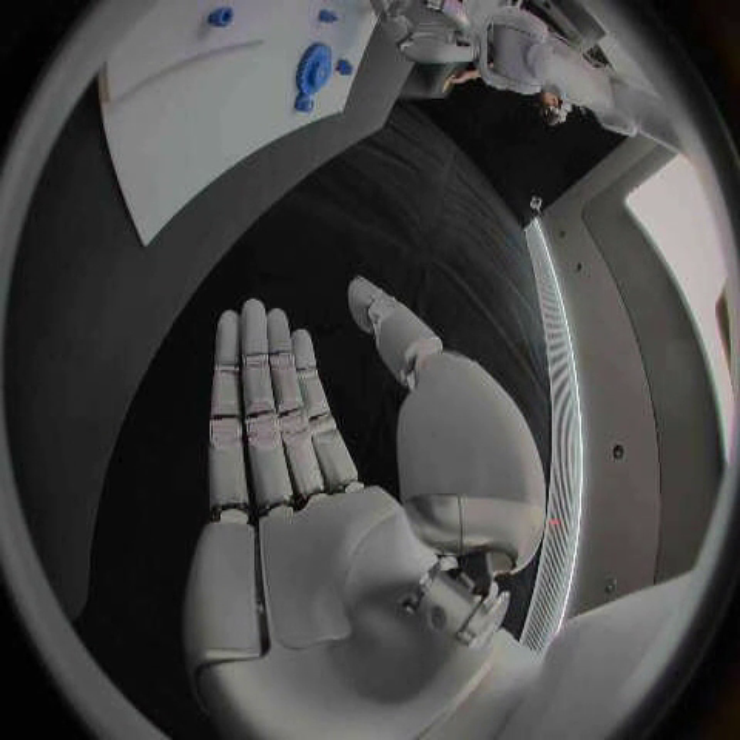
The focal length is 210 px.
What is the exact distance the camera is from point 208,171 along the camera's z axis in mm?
135

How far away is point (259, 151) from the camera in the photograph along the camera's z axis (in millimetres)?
190
